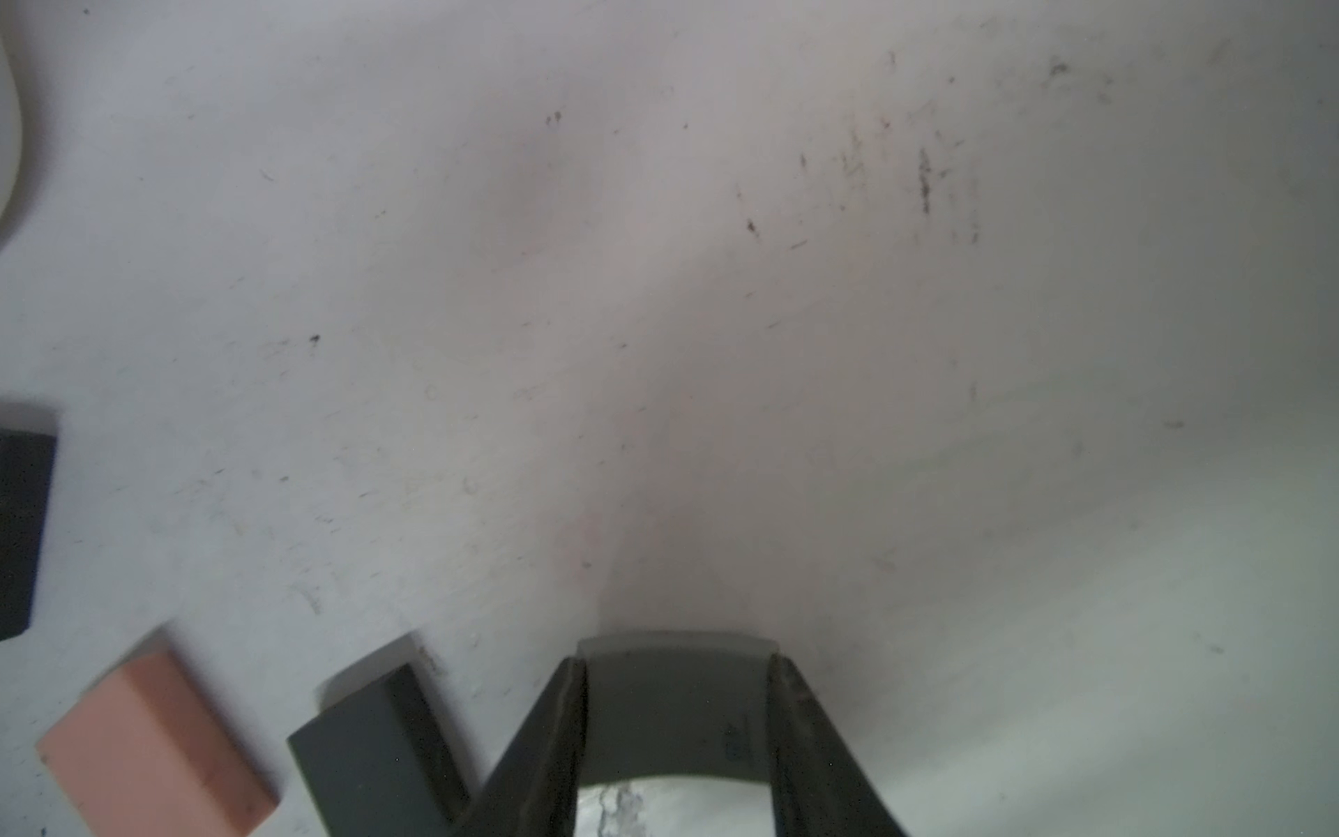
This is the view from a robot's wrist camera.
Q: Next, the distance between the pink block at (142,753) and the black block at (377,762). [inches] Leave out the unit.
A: 2.0
